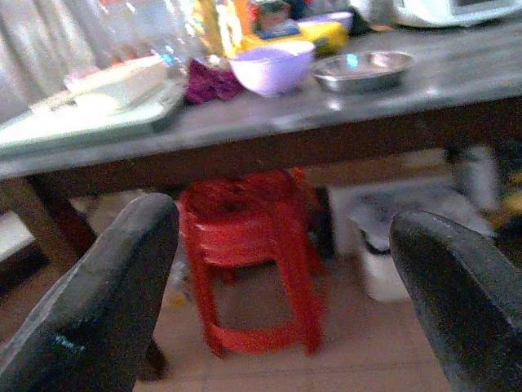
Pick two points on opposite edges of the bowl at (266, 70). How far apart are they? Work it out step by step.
Physical size ~ 12.2 cm
Endpoints: (237, 77), (312, 61)
Apparent size = sqrt((312 - 237)**2 + (77 - 61)**2) = 77 px
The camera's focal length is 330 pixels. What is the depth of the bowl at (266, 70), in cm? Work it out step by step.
Depth = focal length * physical size / apparent size = 330 * 12.2 / 77 = 52.3 cm
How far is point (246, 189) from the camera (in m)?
0.826
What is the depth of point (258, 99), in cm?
55.8
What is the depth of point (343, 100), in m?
0.474
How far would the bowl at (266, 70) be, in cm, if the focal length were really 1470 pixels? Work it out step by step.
Depth = focal length * physical size / apparent size = 1470 * 12.2 / 77 = 232.9 cm
